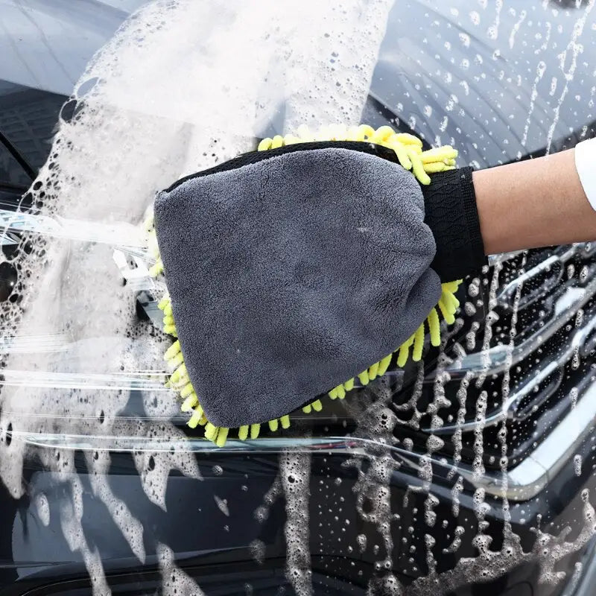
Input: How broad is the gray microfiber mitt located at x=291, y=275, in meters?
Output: 0.168 m
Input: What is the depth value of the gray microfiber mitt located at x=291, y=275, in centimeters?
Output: 62.7 cm
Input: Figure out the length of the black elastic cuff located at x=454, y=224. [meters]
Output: 0.072 m
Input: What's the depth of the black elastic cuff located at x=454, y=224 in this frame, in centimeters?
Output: 62.9 cm
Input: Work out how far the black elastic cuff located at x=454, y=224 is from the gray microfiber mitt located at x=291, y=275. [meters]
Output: 0.114 m
